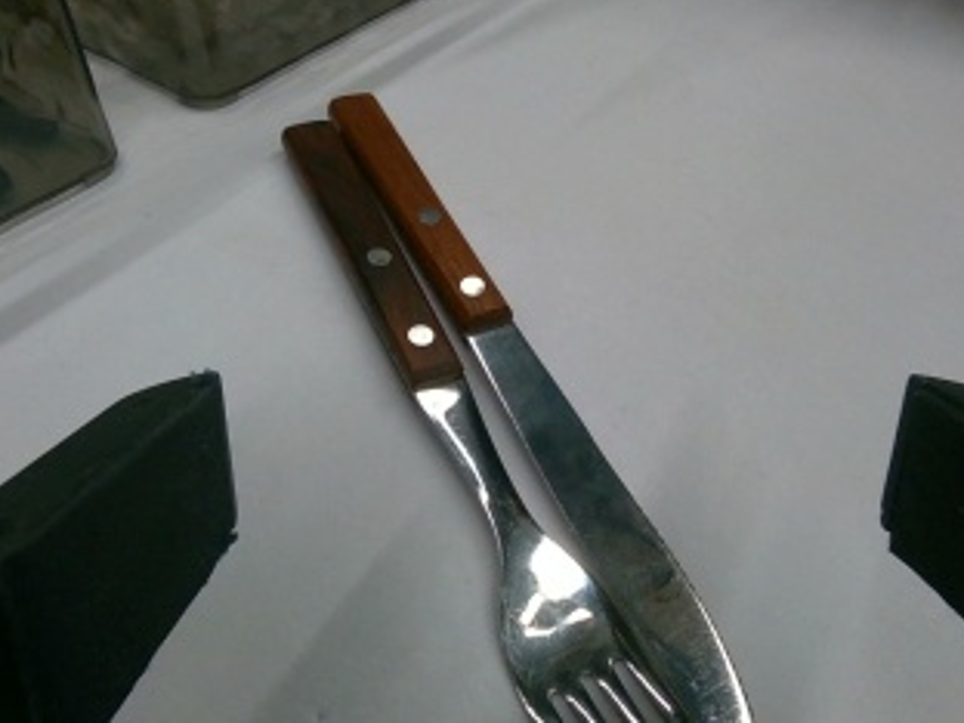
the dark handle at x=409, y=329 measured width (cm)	1.3
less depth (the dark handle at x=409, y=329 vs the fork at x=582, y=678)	fork
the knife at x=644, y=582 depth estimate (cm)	12.5
